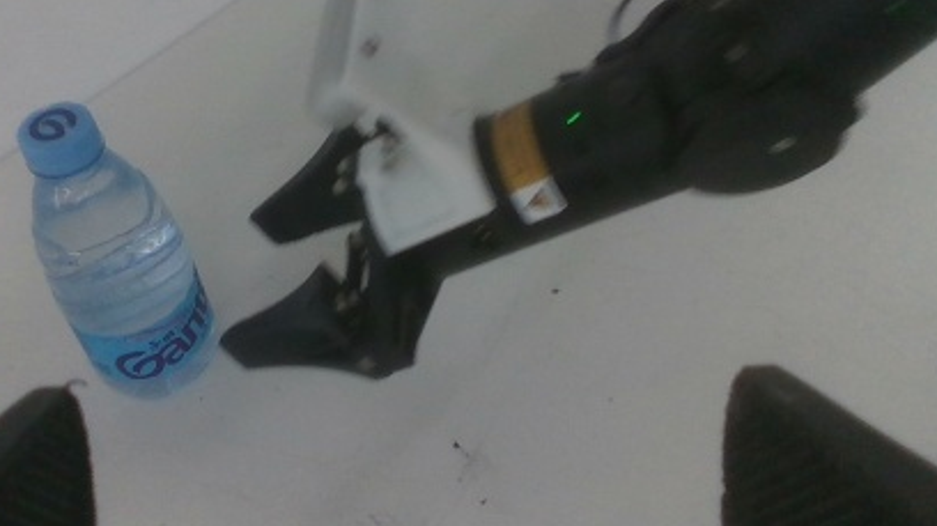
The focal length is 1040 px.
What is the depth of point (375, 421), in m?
0.502
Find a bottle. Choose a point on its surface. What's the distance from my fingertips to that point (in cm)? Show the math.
Where the fingertips would meet: at (411, 457), depth: about 11.9 cm
Bottle: at (106, 233), depth: about 43.7 cm
Ahead = object depth - fingertip depth = 43.7 - 11.9 = 31.8 cm
Right of the fingertips: about -11.7 cm
Down from the fingertips: about -1.1 cm
Distance = sqrt(ahead^2 + right^2 + down^2) = sqrt(31.8^2 + (-11.7)^2 + (-1.1)^2) = 33.9 cm
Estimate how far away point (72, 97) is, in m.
0.691
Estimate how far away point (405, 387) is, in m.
0.513
